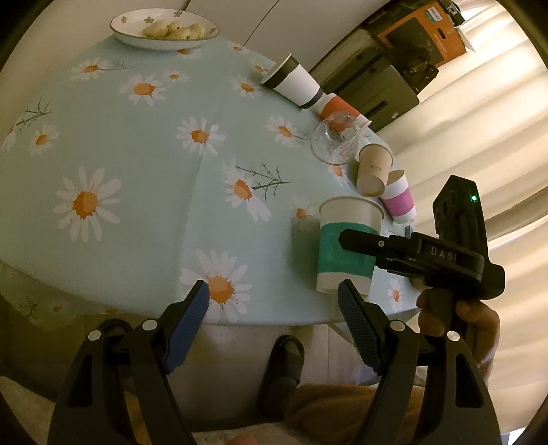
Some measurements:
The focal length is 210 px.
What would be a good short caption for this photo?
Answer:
Cups on a daisy-print tablecloth
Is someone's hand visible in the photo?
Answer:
Yes, at the right.
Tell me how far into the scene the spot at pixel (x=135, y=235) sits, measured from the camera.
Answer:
Approximately 13.7 centimetres.
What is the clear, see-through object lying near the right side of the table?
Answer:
It looks like a clear drinking glass.
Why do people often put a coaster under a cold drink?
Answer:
It keeps moisture from the glass from leaving marks on the table.
